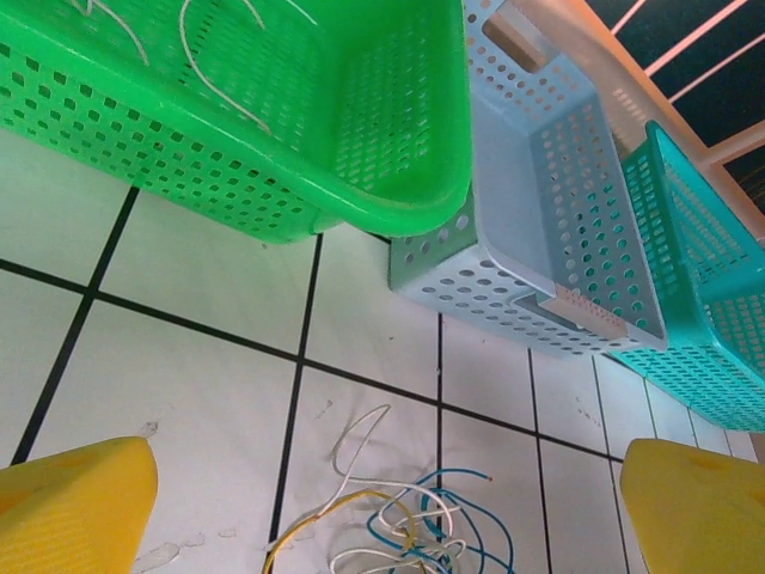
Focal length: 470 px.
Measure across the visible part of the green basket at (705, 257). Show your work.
Real size ≈ 27.2 cm
Edge pixels: (690, 162), (690, 407)
Apparent size = 407 − 162 = 245 px
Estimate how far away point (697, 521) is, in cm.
7.4
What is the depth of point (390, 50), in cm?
30.7
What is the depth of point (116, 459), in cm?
8.2
